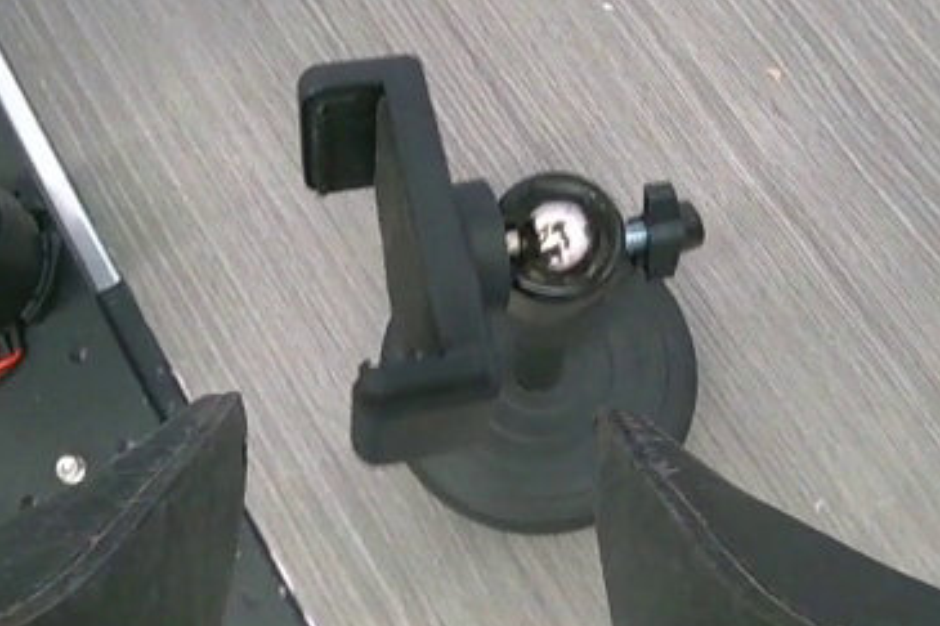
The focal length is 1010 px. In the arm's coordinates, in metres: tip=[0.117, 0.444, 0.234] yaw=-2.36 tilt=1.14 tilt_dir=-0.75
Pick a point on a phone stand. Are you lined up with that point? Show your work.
Phone stand: pixel (562, 292)
Going straight down, the gripper lands at: (427, 449)
Gap right in the image ≈ 0.025 m
Gap up in the image ≈ 0.032 m
Image right, in the arm's axes = (cos(yaw), sin(yaw)) = (cos(-2.36), sin(-2.36)) = (-0.710, -0.704)
Image up, in the arm's axes = (-sin(yaw), cos(yaw)) = (0.704, -0.710)
Move = gap right × image right + gap up × image up = 0.025 × (-0.710, -0.704) + 0.032 × (0.704, -0.710) = (0.005, -0.040) m
Goal = tip + move = (0.117, 0.444) + (0.005, -0.040) = (0.122, 0.404) m
Distance to move = √(0.005² + (-0.040)²) = 0.040 m
Lined up (within 0.02 m)? 0.040 ≥ 0.02, so no
